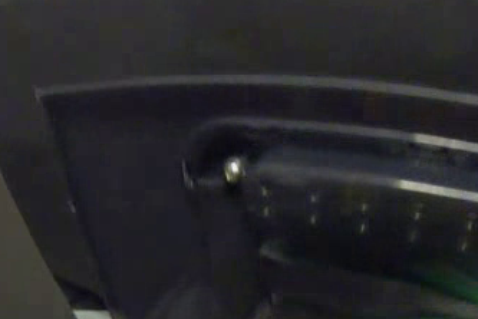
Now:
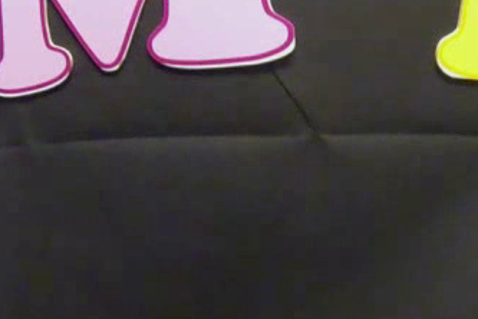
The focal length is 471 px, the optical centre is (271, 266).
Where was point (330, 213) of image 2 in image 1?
[464, 55]
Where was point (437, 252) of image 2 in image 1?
out of view
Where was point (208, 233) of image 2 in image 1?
[349, 58]
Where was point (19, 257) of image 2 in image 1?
[164, 70]
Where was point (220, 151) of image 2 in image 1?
out of view
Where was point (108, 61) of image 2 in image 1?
out of view
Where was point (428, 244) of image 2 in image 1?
out of view
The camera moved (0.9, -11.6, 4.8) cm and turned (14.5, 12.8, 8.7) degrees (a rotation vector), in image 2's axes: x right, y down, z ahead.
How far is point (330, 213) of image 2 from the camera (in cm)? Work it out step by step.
In image 1: (464, 55)
Lens distortion: too large to triangulate
Depth by eye ≈ 55.1 cm
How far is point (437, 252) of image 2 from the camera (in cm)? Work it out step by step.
In image 1: out of view, so can't triangulate
Depth by eye ≈ 58.7 cm
